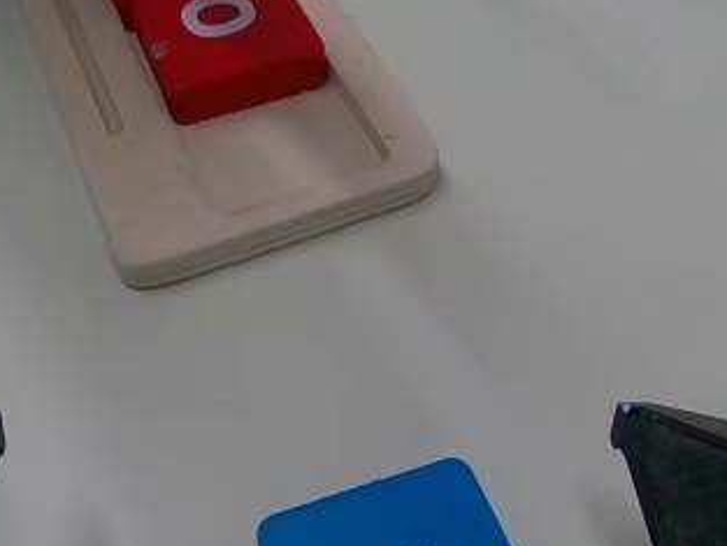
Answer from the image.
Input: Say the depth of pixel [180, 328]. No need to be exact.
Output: Looks like 6 inches.
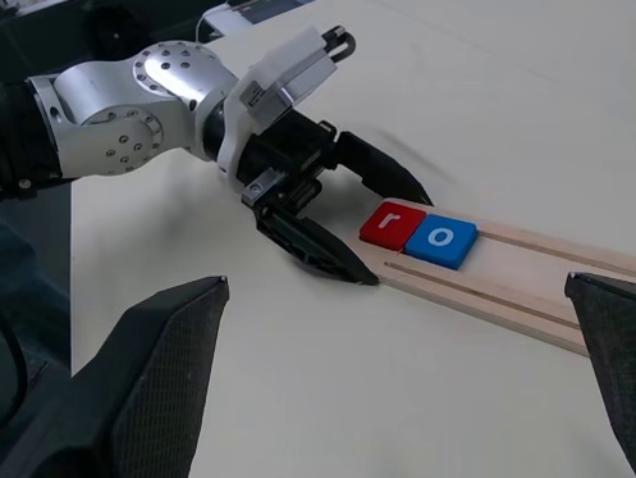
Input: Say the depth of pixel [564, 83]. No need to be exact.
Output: Looks like 14 inches.
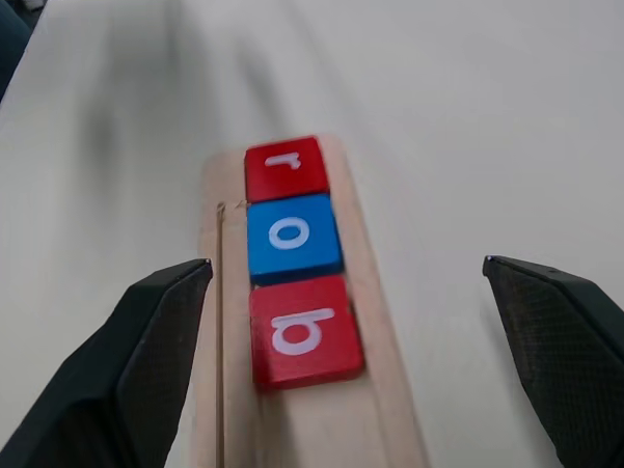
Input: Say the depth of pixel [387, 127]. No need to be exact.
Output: Looks like 7 inches.
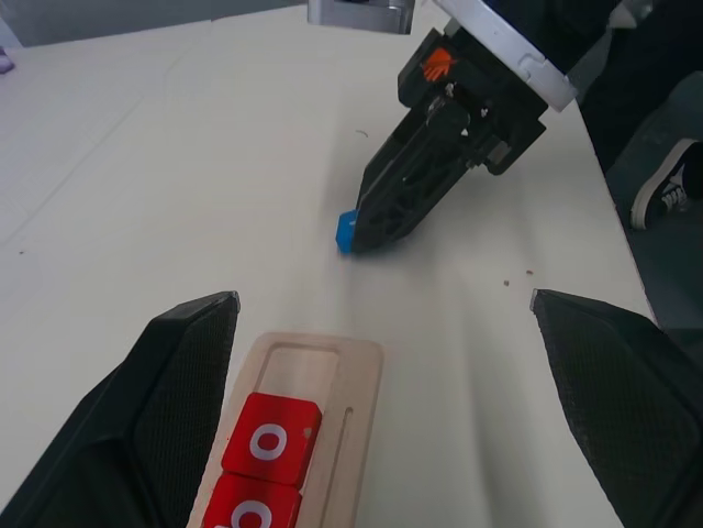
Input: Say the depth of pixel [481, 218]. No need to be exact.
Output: Looks like 9 inches.
